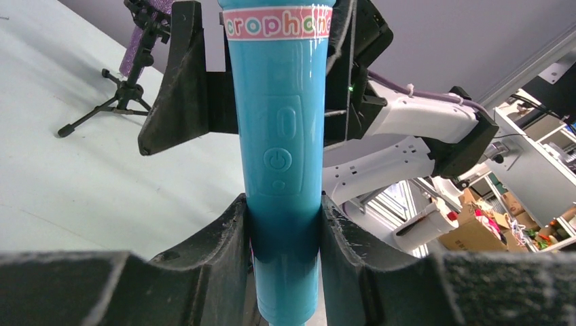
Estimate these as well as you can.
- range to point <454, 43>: 25.2 inches
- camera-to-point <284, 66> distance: 3.6 inches
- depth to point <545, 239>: 136.4 inches
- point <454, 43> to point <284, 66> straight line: 27.5 inches
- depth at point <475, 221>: 110.3 inches
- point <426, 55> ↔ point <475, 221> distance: 107.4 inches
